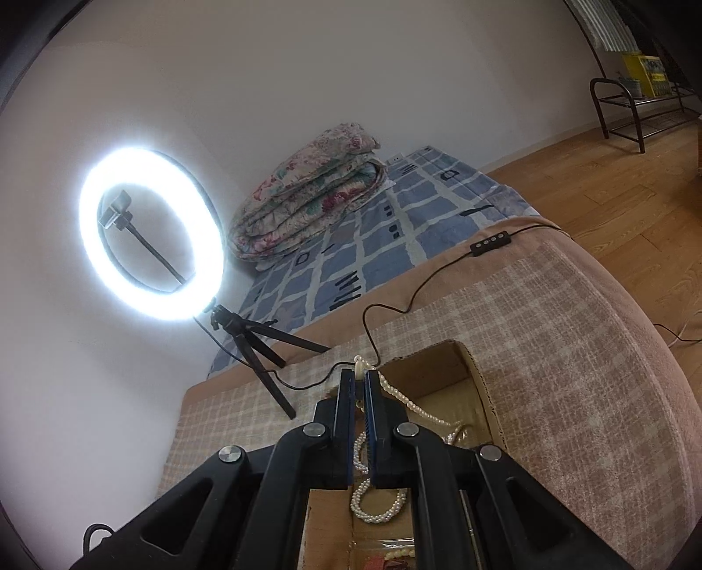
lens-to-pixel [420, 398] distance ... 0.279 meters
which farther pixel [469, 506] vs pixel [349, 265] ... Pixel [349, 265]
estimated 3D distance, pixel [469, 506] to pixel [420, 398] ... 0.231 meters
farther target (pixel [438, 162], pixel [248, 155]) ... Pixel [248, 155]
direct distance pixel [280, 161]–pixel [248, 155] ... 0.196 meters
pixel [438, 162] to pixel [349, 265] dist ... 0.587 meters
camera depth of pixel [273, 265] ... 1.166 meters
